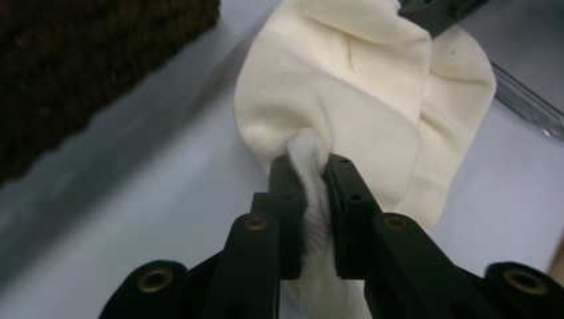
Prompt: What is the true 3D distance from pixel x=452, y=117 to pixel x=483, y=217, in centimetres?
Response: 5.0

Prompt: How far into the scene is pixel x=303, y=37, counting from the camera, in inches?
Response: 5.0

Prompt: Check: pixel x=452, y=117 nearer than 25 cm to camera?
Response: yes

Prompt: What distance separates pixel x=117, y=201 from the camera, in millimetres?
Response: 113

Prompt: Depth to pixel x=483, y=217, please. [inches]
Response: 5.3

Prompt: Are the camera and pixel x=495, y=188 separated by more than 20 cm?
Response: no

